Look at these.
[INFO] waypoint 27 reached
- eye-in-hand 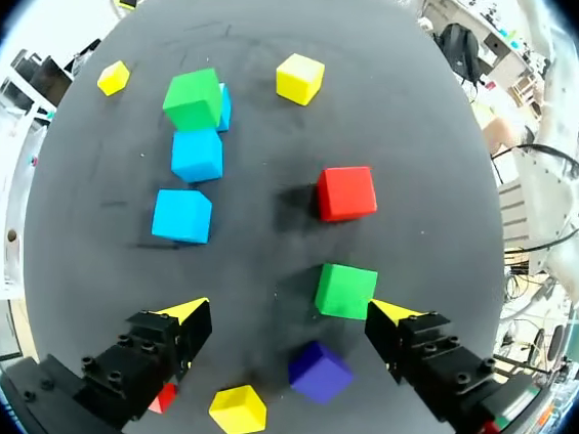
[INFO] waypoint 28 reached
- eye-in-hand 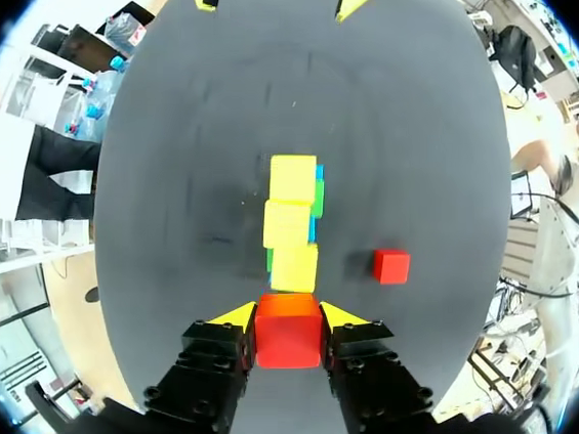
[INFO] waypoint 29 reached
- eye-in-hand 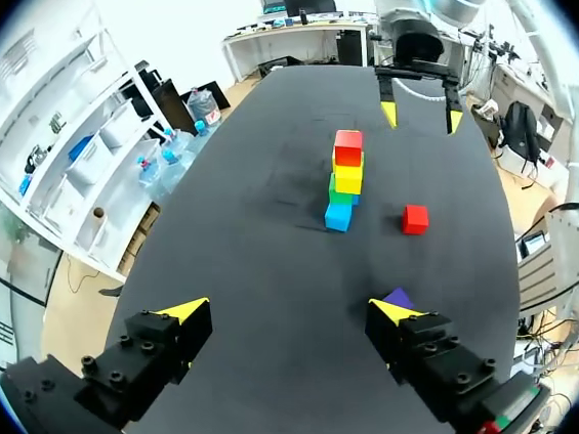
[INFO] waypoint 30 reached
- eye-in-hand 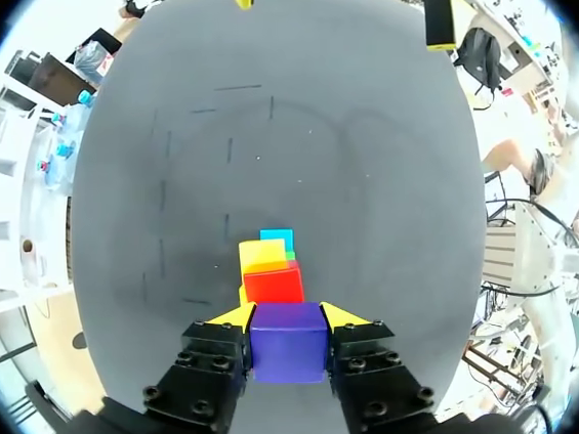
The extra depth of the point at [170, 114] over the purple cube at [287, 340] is six inches.
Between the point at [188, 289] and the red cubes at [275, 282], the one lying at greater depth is the point at [188, 289].
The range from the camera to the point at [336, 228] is nine inches.
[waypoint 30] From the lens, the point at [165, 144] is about nine inches away.
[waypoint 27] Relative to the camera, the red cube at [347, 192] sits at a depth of five inches.
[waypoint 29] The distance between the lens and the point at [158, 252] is thirteen inches.
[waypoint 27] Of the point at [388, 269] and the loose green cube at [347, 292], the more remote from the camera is the point at [388, 269].
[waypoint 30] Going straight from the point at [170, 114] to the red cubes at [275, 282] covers ten inches.
